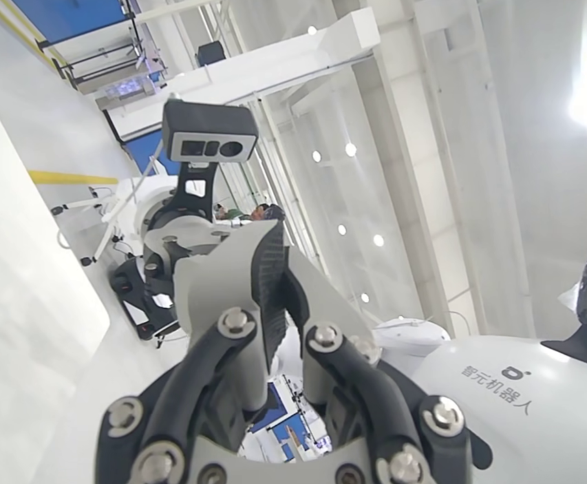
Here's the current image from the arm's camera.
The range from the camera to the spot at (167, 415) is 3 inches.
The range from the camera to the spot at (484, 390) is 12 inches.
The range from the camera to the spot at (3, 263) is 16 inches.
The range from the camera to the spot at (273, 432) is 153 inches.
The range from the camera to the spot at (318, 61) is 161 inches.
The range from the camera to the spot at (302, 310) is 4 inches.
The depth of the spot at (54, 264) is 21 inches.
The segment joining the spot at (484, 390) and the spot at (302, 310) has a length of 12 inches.
